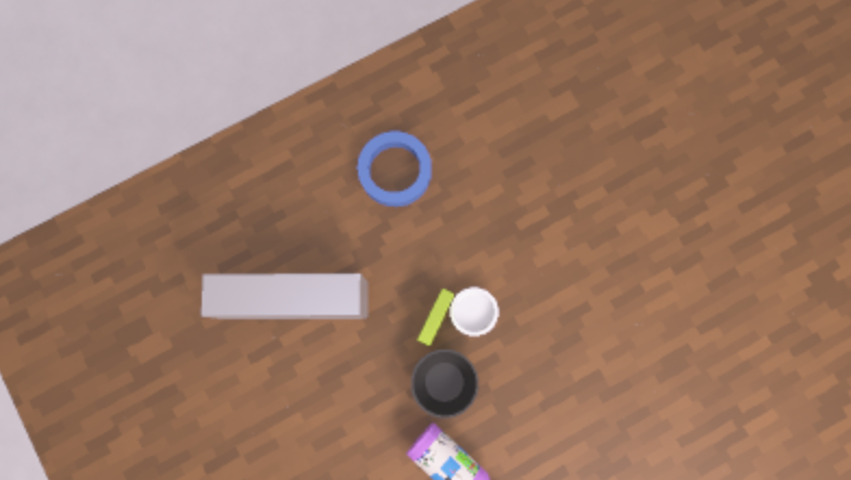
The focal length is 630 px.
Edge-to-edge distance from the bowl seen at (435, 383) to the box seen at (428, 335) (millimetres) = 9
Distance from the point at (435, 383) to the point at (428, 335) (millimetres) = 85
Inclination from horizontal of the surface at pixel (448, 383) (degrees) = 1
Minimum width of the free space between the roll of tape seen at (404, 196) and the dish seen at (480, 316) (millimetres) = 152
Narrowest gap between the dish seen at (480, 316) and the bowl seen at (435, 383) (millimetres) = 32
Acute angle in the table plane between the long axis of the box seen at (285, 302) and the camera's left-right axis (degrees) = 0
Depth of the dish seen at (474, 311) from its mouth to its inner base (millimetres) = 16
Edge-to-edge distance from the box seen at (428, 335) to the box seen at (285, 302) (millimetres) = 80
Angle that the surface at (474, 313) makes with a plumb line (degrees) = 89
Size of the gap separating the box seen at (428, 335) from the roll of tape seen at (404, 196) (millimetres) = 139
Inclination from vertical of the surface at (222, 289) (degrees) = 90
